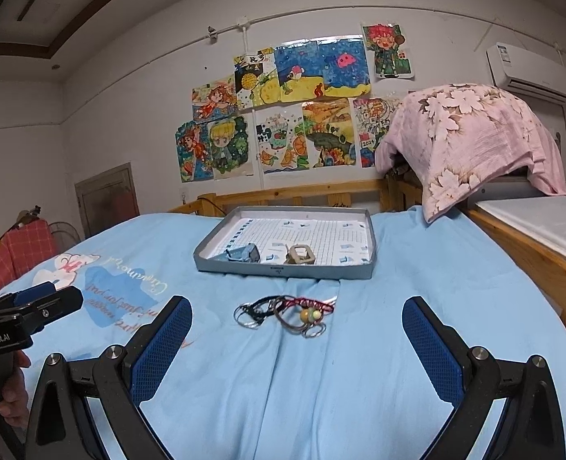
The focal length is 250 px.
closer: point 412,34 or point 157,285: Point 157,285.
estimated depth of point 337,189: 1.274 meters.
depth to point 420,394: 0.151 meters.
